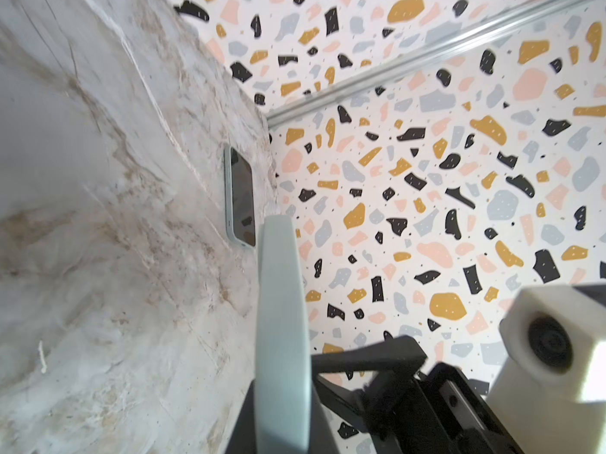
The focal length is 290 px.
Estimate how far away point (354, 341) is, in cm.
64.9
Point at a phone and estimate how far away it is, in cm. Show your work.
Location: (241, 231)
Edges: (237, 152), (241, 243)
Apparent size = sqrt((241 - 237)**2 + (243 - 152)**2) = 91 px
Physical size ~ 14.6 cm
Depth = focal length * physical size / apparent size = 290 * 14.6 / 91 = 46.5 cm
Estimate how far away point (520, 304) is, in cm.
12.6
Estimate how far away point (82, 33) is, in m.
0.256
